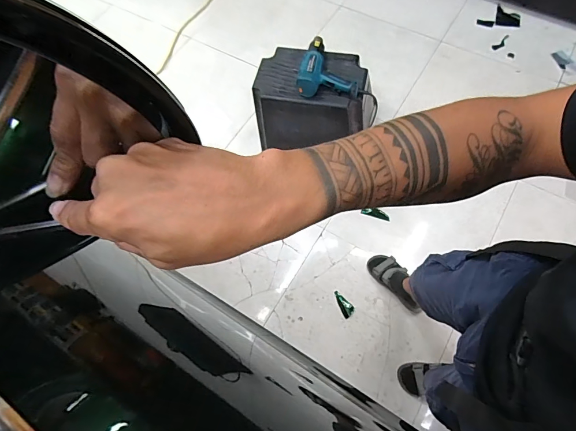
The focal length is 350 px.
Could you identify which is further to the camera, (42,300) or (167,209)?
(42,300)

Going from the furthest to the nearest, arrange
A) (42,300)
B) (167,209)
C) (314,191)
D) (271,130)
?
(271,130)
(42,300)
(314,191)
(167,209)

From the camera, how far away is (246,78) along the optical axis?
5.998 feet

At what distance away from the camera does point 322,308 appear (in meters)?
1.300

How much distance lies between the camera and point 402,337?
120.9cm

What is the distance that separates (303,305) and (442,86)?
4.090ft

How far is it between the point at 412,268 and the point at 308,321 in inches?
16.97

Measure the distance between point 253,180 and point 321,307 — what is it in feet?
3.857

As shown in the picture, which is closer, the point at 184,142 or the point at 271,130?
the point at 184,142

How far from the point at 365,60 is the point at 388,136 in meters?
1.714

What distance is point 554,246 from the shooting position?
435 millimetres

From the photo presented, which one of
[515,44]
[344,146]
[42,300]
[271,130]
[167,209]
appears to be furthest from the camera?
[515,44]

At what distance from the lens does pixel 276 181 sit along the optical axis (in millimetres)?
199

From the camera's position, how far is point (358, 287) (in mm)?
1301

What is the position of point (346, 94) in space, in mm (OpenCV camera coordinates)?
(200, -407, 1154)

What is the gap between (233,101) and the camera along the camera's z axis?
177.9 cm

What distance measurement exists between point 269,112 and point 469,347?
1.014m

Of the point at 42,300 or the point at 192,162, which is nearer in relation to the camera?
the point at 192,162

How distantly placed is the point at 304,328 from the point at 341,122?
2.486ft

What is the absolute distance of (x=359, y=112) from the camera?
122.1 centimetres

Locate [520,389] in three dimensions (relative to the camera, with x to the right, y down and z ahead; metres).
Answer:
(0.255, 0.192, 0.360)

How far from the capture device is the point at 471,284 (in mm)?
551

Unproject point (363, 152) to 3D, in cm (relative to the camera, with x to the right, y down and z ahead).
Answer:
(4.9, -4.0, 21.9)
